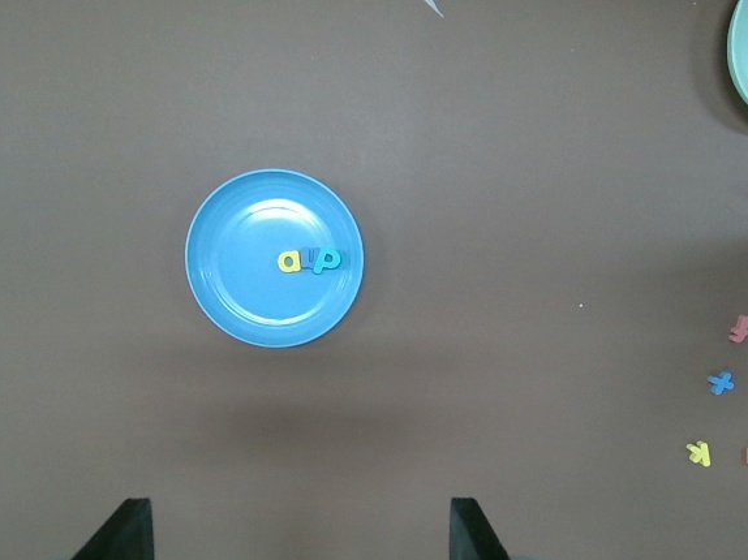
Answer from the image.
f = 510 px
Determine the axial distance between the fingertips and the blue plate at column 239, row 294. 423 millimetres.
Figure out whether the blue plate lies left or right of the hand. Left.
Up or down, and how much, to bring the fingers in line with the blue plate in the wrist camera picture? 52 millimetres up.
